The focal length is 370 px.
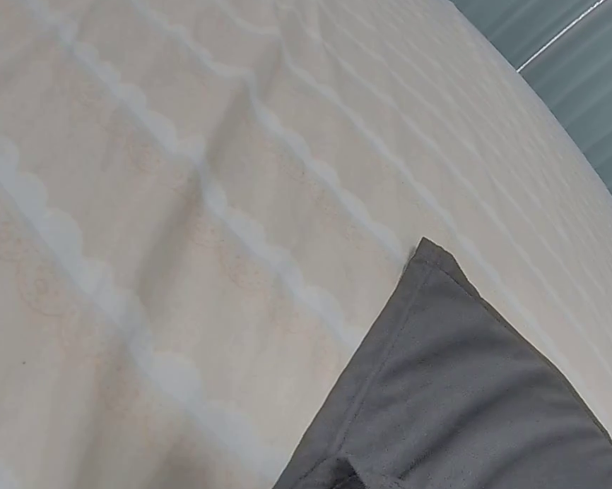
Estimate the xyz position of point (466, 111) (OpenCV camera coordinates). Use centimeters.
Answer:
(20.7, -19.5, 48.4)

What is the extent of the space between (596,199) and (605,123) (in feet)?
2.159

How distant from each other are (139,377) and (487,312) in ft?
0.702

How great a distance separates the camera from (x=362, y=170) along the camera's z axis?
274 millimetres

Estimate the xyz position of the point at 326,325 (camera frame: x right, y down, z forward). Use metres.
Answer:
(0.009, 0.040, 0.183)

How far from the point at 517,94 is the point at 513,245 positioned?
667mm

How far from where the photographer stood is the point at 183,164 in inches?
7.88

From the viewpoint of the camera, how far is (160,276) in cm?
16.1

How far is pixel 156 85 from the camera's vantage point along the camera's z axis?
0.749 feet

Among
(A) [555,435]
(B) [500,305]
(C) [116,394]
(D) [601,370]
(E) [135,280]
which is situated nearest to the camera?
(C) [116,394]

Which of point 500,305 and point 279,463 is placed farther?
point 500,305

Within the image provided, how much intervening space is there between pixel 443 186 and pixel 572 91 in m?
1.310

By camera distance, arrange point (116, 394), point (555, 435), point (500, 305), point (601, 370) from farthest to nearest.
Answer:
1. point (601, 370)
2. point (500, 305)
3. point (555, 435)
4. point (116, 394)

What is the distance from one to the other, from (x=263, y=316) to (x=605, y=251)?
0.685 metres

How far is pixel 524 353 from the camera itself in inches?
9.01

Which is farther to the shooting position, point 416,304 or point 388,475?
point 416,304

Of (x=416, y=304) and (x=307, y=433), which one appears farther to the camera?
(x=416, y=304)

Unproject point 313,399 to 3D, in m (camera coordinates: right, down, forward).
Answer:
(0.001, 0.068, 0.156)

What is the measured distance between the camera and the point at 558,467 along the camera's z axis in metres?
0.184

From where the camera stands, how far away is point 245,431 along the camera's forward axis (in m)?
0.136

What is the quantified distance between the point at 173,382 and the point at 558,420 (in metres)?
0.264

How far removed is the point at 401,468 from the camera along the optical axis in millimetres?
145

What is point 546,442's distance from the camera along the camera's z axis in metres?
0.193
